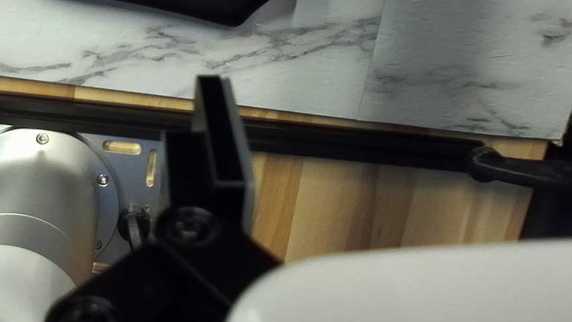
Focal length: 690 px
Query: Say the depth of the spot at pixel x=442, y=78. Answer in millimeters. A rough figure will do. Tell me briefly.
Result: About 541 mm.
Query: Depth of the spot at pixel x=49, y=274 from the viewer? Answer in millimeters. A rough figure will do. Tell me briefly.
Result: Somewhere near 348 mm.
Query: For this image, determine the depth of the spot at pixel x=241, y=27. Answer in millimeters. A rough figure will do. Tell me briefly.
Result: Maybe 495 mm.
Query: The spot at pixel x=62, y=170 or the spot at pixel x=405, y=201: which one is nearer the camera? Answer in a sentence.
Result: That's the spot at pixel x=62, y=170.
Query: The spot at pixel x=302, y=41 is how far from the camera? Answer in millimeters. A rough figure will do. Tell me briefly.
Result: 508 mm.
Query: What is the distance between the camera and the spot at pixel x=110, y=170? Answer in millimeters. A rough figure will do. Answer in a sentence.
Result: I'd say 512 mm.
